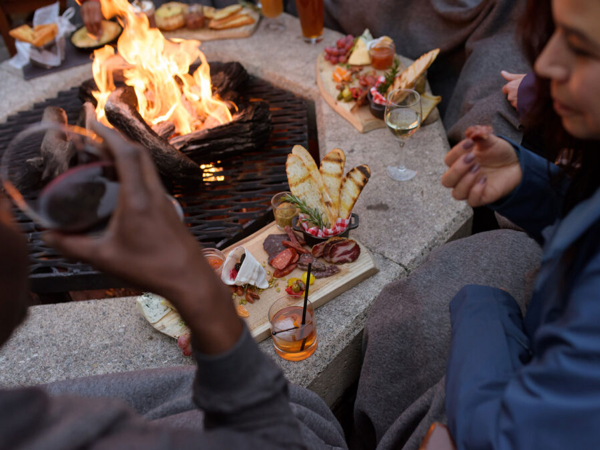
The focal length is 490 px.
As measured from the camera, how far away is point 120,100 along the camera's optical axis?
250 centimetres

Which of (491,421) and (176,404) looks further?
(176,404)

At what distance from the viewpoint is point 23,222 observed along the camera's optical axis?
2468 mm

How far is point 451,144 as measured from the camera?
9.39 feet

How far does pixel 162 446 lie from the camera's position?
65cm

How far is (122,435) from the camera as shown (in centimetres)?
64

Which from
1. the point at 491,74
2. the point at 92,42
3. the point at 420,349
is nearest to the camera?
the point at 420,349

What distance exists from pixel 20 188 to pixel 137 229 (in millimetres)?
791

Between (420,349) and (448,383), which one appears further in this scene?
(420,349)

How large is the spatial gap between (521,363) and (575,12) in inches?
30.1

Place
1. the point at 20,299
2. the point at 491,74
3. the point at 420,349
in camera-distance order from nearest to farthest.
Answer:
the point at 20,299
the point at 420,349
the point at 491,74

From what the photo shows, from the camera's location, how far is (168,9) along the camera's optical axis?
12.3ft

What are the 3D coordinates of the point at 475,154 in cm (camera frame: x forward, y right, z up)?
(131, 47, 19)

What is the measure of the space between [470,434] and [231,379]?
1.78 feet

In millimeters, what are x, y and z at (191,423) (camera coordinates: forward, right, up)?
(1156, -257, -469)

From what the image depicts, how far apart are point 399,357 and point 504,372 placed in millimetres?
550

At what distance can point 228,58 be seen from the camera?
3.61 meters

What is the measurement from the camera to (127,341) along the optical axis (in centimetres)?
180

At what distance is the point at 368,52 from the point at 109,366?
2370 millimetres

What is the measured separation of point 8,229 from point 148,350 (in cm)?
116

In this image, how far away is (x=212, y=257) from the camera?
1.94 metres

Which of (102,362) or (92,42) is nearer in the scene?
(102,362)

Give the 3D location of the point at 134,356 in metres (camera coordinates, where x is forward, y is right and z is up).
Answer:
(1.74, -0.59, -0.47)
